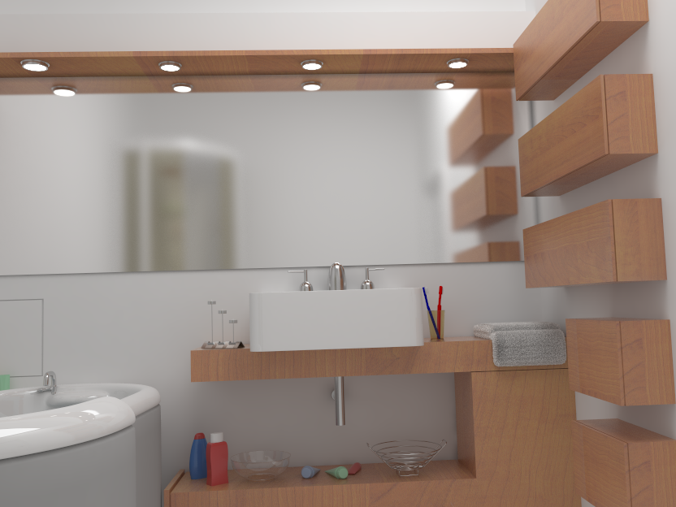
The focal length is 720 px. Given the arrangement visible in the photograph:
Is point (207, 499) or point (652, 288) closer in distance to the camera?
point (652, 288)

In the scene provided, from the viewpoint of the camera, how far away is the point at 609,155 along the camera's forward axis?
2160mm

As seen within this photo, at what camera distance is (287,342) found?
267 centimetres

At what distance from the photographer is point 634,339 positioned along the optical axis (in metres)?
2.10

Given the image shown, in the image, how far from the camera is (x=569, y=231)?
245 cm

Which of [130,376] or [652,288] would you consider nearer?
[652,288]

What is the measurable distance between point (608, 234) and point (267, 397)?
169 centimetres

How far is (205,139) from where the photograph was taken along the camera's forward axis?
3258mm

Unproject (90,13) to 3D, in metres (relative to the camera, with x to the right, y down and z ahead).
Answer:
(-1.13, -1.09, 3.29)

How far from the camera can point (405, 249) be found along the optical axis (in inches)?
128

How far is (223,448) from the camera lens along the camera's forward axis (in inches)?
115

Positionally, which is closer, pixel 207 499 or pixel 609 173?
pixel 609 173

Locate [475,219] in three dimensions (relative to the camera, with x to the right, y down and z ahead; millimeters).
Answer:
(630, -154, 3281)

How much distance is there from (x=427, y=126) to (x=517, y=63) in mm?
512

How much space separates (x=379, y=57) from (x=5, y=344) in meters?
2.05

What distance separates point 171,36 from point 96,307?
4.04 feet

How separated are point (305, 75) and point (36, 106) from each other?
1213 mm

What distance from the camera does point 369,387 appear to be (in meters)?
3.21

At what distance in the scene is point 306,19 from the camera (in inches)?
125

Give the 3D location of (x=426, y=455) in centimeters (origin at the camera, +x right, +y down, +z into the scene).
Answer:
(39, 90, 321)

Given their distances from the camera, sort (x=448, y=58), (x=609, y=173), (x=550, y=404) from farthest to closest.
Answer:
(x=448, y=58) → (x=550, y=404) → (x=609, y=173)

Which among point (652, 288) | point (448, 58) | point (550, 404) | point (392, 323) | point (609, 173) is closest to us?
point (652, 288)

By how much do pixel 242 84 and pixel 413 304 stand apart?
1.33m
